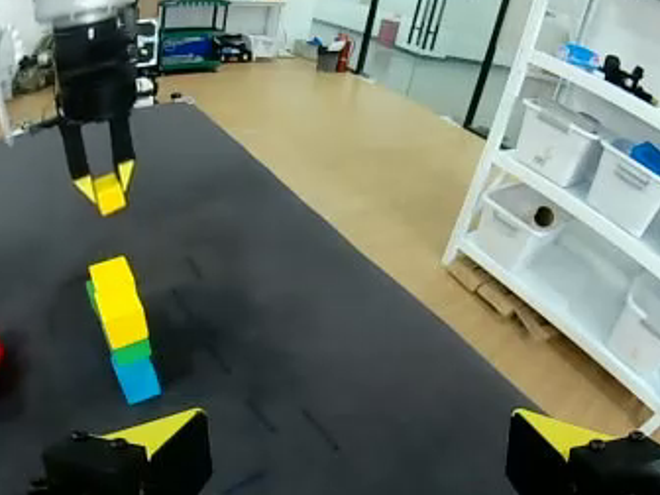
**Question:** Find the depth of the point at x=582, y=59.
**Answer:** 43.6 inches

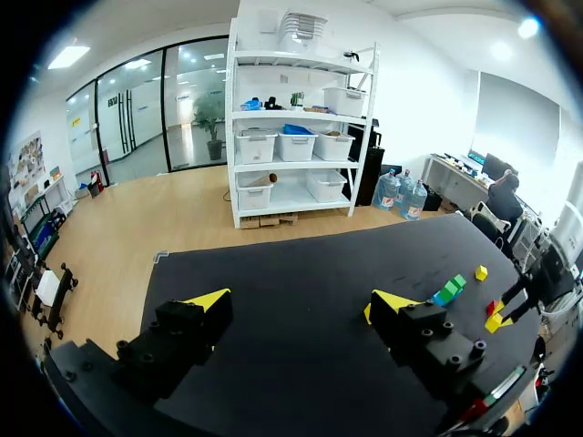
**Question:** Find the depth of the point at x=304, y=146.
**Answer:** 54.9 inches

